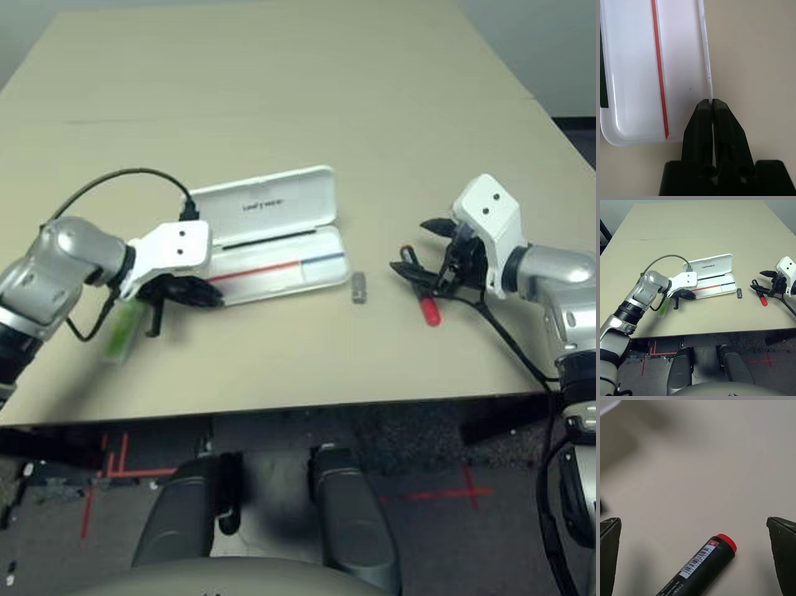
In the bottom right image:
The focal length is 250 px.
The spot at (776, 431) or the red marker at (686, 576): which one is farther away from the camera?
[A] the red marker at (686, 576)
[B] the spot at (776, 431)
B
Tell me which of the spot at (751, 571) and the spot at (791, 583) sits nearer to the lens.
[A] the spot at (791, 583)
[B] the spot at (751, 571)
A
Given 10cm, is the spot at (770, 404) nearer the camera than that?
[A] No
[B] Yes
A
